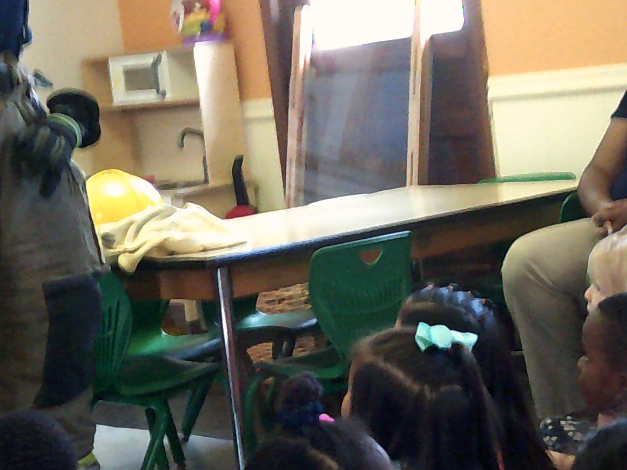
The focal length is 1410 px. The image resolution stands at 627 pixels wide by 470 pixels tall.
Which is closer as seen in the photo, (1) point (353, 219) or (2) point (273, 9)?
(1) point (353, 219)

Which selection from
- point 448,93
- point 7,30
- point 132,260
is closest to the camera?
point 7,30

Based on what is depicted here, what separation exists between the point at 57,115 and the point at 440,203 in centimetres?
149

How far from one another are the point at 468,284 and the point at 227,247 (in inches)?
49.7

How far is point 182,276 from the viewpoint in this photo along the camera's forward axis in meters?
3.38

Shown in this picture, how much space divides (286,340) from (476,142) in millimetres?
1599

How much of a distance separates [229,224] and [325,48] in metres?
2.07

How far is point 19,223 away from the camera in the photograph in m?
2.76

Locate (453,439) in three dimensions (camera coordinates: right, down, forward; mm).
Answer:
(176, 258, 1786)

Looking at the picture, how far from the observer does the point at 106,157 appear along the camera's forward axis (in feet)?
20.9

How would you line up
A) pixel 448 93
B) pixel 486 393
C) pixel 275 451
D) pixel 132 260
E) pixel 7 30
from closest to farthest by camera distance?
pixel 275 451
pixel 486 393
pixel 7 30
pixel 132 260
pixel 448 93

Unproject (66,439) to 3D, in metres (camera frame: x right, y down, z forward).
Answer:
(-0.35, 0.29, 2.01)

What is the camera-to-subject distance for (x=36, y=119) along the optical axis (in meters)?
2.79

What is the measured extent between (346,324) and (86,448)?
72 cm

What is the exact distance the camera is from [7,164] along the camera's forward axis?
2733 millimetres

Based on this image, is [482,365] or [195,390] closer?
[482,365]

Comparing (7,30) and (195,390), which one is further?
(195,390)

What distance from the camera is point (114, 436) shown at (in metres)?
4.40

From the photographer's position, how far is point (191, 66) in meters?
6.05

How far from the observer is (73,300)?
9.23 ft

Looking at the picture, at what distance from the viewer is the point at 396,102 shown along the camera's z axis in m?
5.43

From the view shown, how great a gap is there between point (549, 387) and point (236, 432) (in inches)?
31.4

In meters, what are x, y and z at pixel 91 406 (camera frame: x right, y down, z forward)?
(-0.48, 0.37, 3.02)
